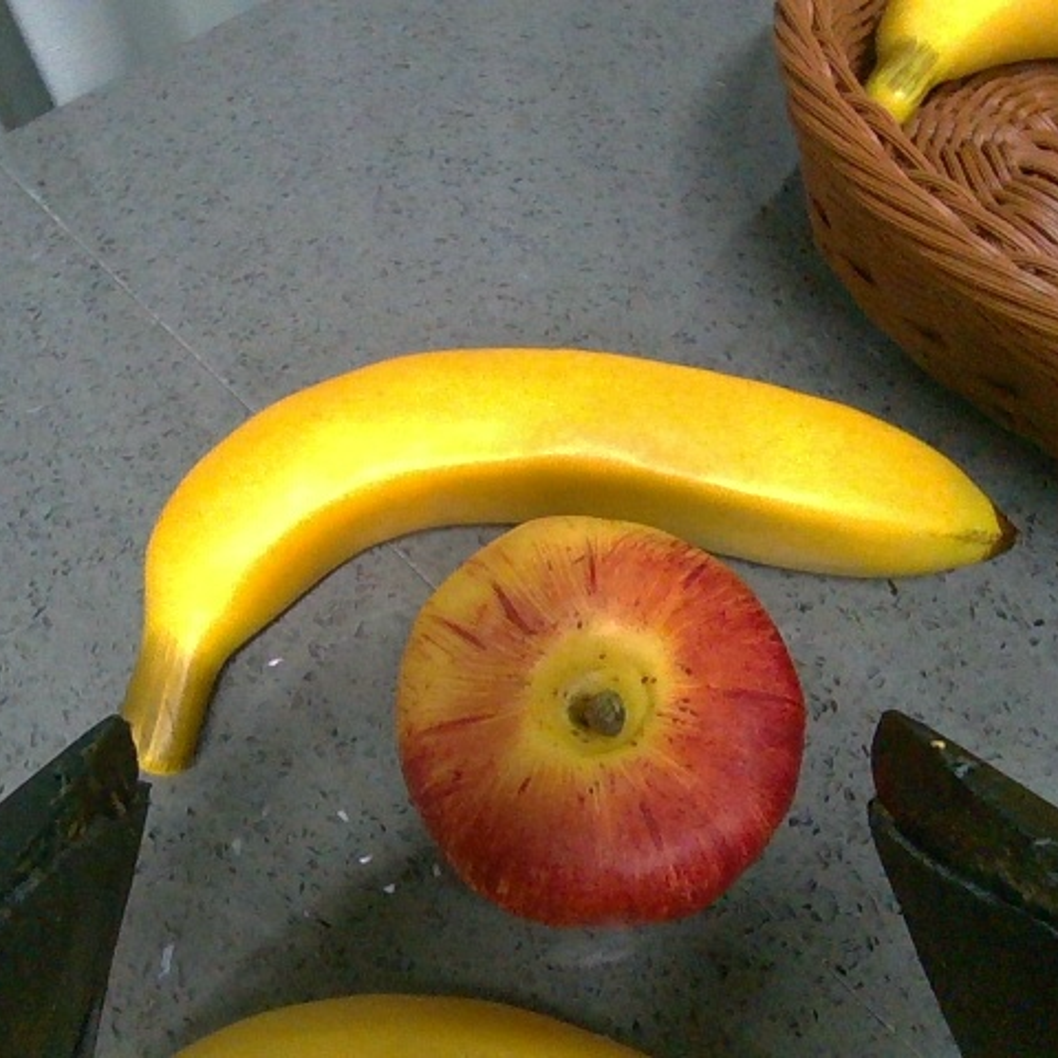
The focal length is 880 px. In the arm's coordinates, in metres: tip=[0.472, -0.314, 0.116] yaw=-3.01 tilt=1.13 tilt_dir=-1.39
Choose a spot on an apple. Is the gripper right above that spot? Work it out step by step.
Apple: pixel (602, 719)
Going straight down, the gripper lands at: (484, 813)
Offset right in the image ≈ 0.018 m
Offset up in the image ≈ 0.013 m
Image right, in the arm's axes = (cos(yaw), sin(yaw)) = (cos(-3.01), sin(-3.01)) = (-0.991, -0.131)
Image up, in the arm's axes = (-sin(yaw), cos(yaw)) = (0.131, -0.991)
Move = offset right · image right + offset up · image up = 0.018 · (-0.991, -0.131) + 0.013 · (0.131, -0.991) = (-0.016, -0.015) m
Target = tip + move = (0.472, -0.314) + (-0.016, -0.015) = (0.456, -0.329) m
Distance to move = √((-0.016)² + (-0.015)²) = 0.022 m
Lined up (within 0.02 m)? 0.022 ≥ 0.02, so no
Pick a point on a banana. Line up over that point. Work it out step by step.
Banana: pixel (563, 450)
Going straight down, the gripper lands at: (484, 813)
Offset right in the image ≈ 0.020 m
Offset up in the image ≈ 0.081 m
Image right, in the arm's axes = (cos(yaw), sin(yaw)) = (cos(-3.01), sin(-3.01)) = (-0.991, -0.131)
Image up, in the arm's axes = (-sin(yaw), cos(yaw)) = (0.131, -0.991)
Move = offset right · image right + offset up · image up = 0.020 · (-0.991, -0.131) + 0.081 · (0.131, -0.991) = (-0.009, -0.083) m
Target = tip + move = (0.472, -0.314) + (-0.009, -0.083) = (0.463, -0.397) m
Distance to move = √((-0.009)² + (-0.083)²) = 0.083 m
Lined up already (within 0.02 m)? 0.083 ≥ 0.02, so no
